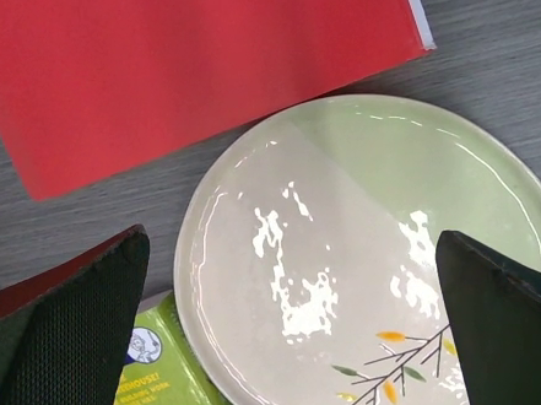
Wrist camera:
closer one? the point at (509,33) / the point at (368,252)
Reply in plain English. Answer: The point at (509,33), by the look of it.
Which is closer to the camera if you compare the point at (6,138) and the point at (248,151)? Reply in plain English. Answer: The point at (248,151) sits closer.
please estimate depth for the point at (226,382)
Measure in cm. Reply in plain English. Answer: Around 29.1 centimetres.
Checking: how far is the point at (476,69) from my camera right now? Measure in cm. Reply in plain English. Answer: Around 22.3 centimetres.
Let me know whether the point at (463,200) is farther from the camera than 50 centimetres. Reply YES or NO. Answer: NO
